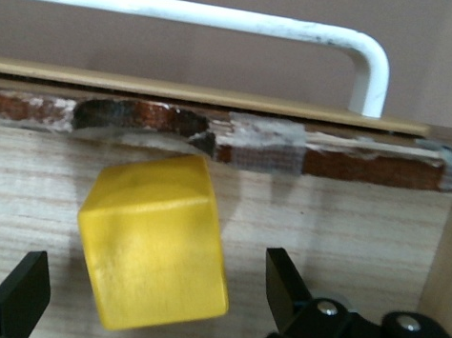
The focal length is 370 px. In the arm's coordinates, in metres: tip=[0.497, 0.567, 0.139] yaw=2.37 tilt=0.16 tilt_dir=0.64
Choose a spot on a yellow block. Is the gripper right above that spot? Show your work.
Yellow block: at (154, 240)
Spot straight below the gripper: (158, 255)
Error right in the image ≈ 0.002 m
Error up in the image ≈ 0.027 m
Image right, in the arm's axes = (cos(yaw), sin(yaw)) = (cos(2.37), sin(2.37)) = (-0.717, 0.697)
Image up, in the arm's axes = (-sin(yaw), cos(yaw)) = (-0.697, -0.717)
Move = error right · image right + error up · image up = 0.002 · (-0.717, 0.697) + 0.027 · (-0.697, -0.717) = (-0.020, -0.018) m
Goal = tip + move = (0.497, 0.567) + (-0.020, -0.018) = (0.477, 0.549) m
Length of the move = √((-0.020)² + (-0.018)²) = 0.027 m
Lined up (within 0.02 m)? 0.027 ≥ 0.02, so no
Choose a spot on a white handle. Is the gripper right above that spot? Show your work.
White handle: at (152, 11)
Spot straight below the gripper: (158, 255)
Error right in the image ≈ 0.001 m
Error up in the image ≈ 0.103 m
Image right, in the arm's axes = (cos(yaw), sin(yaw)) = (cos(2.37), sin(2.37)) = (-0.717, 0.697)
Image up, in the arm's axes = (-sin(yaw), cos(yaw)) = (-0.697, -0.717)
Move = error right · image right + error up · image up = 0.001 · (-0.717, 0.697) + 0.103 · (-0.697, -0.717) = (-0.073, -0.073) m
Goal = tip + move = (0.497, 0.567) + (-0.073, -0.073) = (0.424, 0.494) m
Length of the move = √((-0.073)² + (-0.073)²) = 0.103 m
Lined up (within 0.02 m)? 0.103 ≥ 0.02, so no
